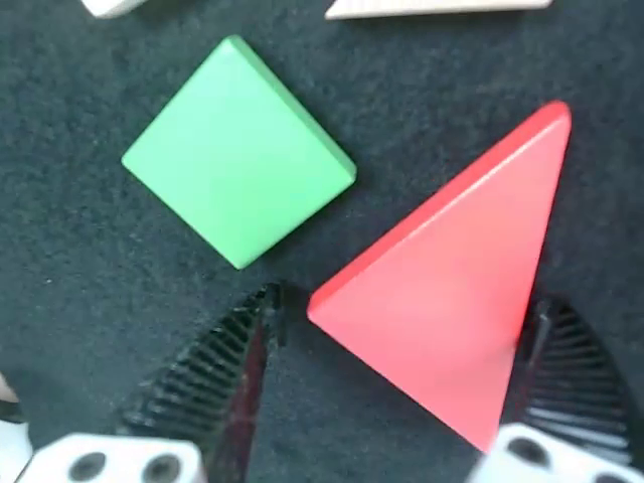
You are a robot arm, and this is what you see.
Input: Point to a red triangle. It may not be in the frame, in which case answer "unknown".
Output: column 453, row 292
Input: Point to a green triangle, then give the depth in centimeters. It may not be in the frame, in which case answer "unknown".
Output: unknown
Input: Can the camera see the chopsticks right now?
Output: no
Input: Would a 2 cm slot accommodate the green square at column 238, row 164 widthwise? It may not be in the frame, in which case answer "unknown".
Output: no
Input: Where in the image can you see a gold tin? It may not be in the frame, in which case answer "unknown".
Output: unknown
